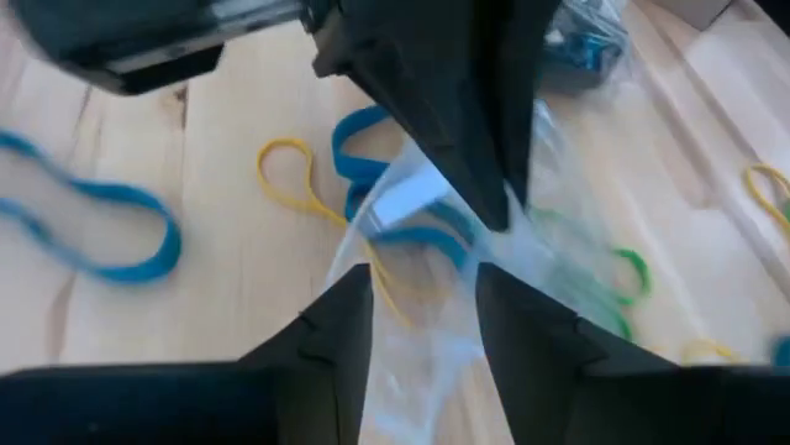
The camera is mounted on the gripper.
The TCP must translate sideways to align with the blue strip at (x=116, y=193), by 15.0cm to the left.
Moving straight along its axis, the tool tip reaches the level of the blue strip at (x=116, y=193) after 9.6cm.
